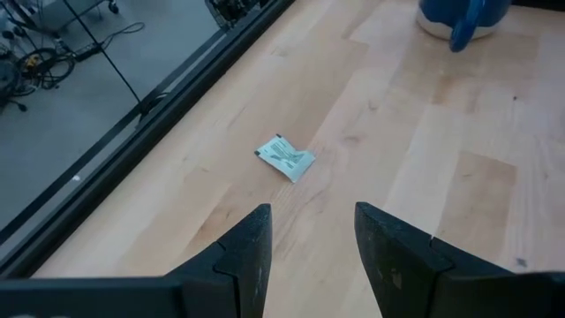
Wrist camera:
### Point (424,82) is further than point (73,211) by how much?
2.5 in

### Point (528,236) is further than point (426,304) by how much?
6.6 in

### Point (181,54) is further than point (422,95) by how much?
63.3 in

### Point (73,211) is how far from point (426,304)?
12.5 in

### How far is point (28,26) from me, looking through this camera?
84.2 in

